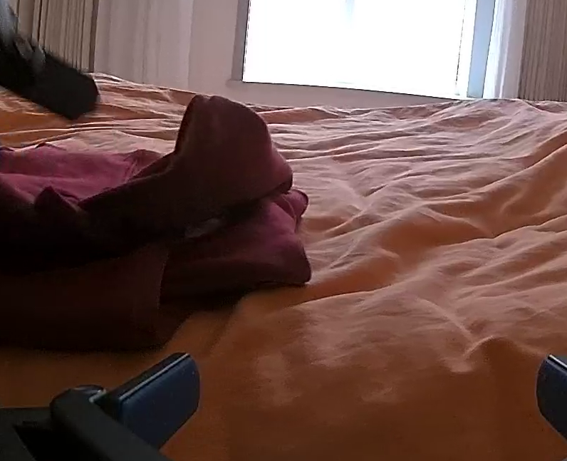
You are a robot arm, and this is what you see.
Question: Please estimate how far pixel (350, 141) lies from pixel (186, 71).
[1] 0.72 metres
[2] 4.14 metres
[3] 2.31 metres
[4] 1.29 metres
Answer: [3]

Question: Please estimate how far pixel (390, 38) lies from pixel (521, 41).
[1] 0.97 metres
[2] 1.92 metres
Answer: [1]

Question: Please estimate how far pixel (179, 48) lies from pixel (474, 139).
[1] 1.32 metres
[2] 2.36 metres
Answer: [2]

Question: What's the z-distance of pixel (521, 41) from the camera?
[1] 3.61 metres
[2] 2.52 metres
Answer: [2]

